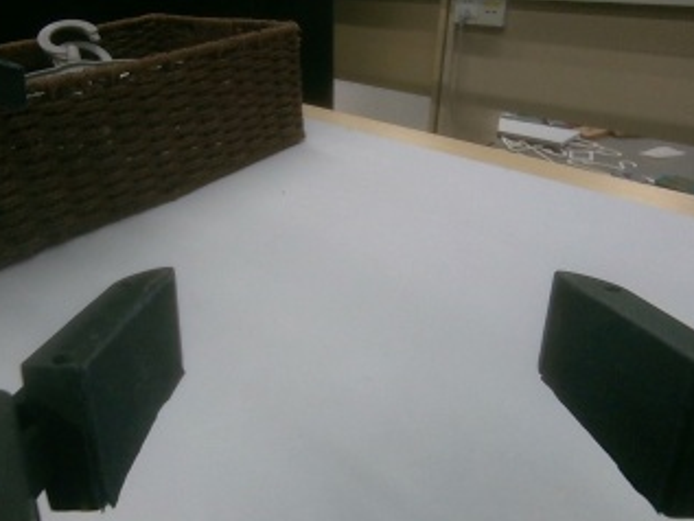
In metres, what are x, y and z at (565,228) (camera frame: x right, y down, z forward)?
(0.172, -0.025, 0.385)

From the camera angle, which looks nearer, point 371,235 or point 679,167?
point 371,235

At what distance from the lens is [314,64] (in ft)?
4.13

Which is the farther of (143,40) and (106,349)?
(143,40)

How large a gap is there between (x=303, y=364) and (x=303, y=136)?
341 mm

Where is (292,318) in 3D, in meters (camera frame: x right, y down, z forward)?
(-0.034, 0.036, 0.295)

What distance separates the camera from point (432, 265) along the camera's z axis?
34.2 cm

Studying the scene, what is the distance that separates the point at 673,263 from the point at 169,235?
373 mm

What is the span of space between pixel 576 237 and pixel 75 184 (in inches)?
15.32

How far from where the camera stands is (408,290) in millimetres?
320

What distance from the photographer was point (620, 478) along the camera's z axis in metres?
0.21

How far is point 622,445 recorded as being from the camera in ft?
0.27

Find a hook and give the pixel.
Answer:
(68, 40)

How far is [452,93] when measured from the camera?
5.987 ft

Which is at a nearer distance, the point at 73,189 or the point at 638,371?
the point at 638,371

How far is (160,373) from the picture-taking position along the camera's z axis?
0.09m

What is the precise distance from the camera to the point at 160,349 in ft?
0.28

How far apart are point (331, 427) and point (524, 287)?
16.7cm
